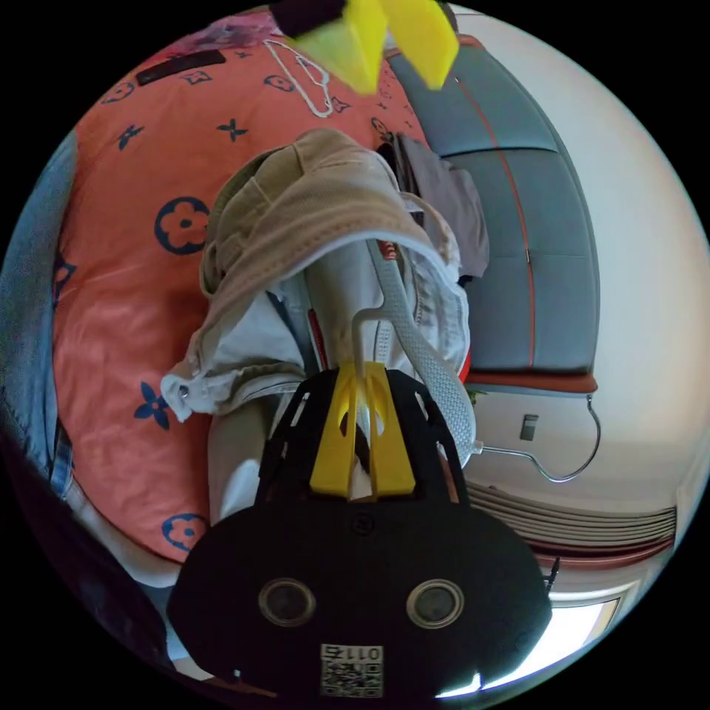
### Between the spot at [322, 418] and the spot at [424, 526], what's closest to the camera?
spot at [424, 526]

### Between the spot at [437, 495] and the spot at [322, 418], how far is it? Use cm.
5.1

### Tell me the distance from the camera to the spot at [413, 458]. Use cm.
6.6

